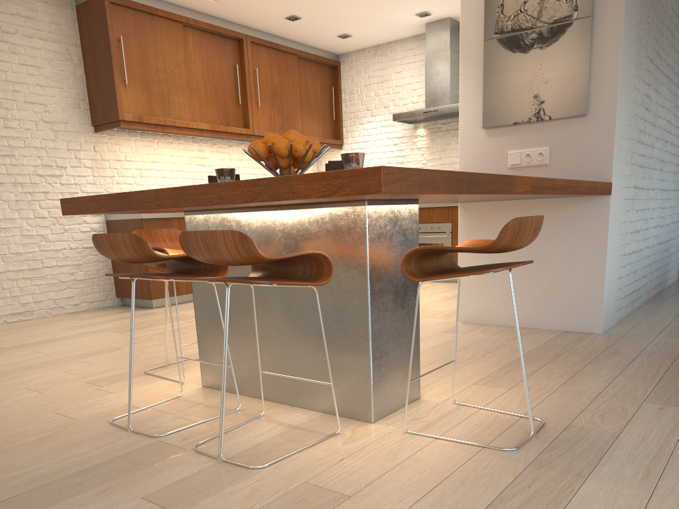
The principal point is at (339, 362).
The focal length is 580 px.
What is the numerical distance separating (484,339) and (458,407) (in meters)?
1.34

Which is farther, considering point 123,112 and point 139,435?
point 123,112

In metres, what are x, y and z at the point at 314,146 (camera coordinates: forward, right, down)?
(2.40, -0.10, -0.90)

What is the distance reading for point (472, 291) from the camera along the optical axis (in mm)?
4132

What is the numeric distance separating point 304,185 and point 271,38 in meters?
5.80

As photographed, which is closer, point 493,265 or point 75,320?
point 493,265

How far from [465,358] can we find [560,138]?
156 centimetres

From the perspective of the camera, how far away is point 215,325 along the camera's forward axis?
2.70 m

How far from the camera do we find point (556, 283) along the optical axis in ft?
12.4

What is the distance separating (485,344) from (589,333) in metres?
0.74

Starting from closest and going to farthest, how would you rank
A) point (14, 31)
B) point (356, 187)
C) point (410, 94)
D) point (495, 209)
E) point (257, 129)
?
1. point (356, 187)
2. point (495, 209)
3. point (14, 31)
4. point (257, 129)
5. point (410, 94)

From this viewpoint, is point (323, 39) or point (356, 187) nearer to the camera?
point (356, 187)

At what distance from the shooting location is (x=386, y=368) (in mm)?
2295

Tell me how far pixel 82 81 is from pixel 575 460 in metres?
5.50

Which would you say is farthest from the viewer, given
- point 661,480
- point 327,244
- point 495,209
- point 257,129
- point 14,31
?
point 257,129

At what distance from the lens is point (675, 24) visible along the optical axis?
437 centimetres

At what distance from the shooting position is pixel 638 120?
12.4 feet

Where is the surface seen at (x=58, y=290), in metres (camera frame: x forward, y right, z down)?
(5.37, -2.61, -0.67)

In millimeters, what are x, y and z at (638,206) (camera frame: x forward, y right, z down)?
(4095, 2121, -1104)

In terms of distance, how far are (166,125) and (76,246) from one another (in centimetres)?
145

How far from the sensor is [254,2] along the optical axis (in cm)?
554

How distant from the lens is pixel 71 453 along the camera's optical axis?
2092mm

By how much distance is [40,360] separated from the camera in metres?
3.60
